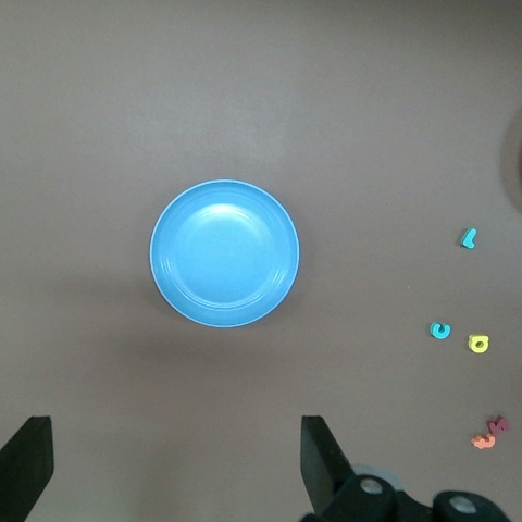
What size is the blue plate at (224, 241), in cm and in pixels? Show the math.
Actual size ≈ 19.7 cm
Edge pixels: (150, 253), (298, 253)
Size in the image = 298 − 150 = 148 px
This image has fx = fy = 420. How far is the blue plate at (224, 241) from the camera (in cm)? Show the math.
Distance from the camera = focal length × actual size / size in the image = 420 × 19.7 / 148 = 55.9 cm
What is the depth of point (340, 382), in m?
0.612
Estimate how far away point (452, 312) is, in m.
0.597
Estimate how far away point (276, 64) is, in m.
0.544
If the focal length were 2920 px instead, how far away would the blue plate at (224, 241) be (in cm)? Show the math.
Distance from the camera = focal length × actual size / size in the image = 2920 × 19.7 / 148 = 388.7 cm
